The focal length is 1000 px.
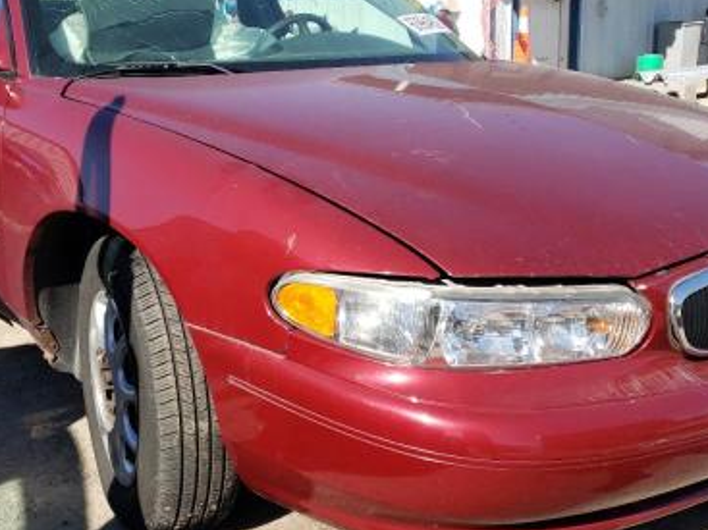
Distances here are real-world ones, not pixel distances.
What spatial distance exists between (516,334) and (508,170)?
1.40 feet

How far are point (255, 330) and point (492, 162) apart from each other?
621mm

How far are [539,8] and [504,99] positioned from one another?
29.5 feet

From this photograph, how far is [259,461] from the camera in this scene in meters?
1.97

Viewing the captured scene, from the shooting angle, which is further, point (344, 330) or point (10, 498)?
point (10, 498)

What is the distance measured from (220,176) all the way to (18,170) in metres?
0.80

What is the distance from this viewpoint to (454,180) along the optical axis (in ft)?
6.57

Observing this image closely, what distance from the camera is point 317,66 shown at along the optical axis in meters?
2.86

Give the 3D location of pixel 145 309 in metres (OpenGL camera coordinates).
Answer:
(-0.46, -0.10, -2.20)

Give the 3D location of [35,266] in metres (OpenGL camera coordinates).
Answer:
(-0.84, -0.01, -2.61)

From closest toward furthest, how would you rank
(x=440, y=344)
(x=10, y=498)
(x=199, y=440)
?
(x=440, y=344)
(x=199, y=440)
(x=10, y=498)

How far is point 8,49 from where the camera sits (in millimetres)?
2696

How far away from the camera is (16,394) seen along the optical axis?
3.27 metres

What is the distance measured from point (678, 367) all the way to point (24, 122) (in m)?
1.68

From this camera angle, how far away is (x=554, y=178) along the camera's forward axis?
2069 mm

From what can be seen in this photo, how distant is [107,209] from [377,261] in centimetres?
74

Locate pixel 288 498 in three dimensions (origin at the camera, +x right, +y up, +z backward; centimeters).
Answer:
(-13, -46, -197)

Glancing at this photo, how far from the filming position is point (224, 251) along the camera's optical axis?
1.94 m

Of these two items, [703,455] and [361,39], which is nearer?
[703,455]

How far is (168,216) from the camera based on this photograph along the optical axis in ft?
6.75

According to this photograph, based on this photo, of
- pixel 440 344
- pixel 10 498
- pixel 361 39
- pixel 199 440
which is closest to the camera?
pixel 440 344

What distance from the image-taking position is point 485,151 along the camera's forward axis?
216cm

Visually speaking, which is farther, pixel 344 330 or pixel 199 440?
pixel 199 440
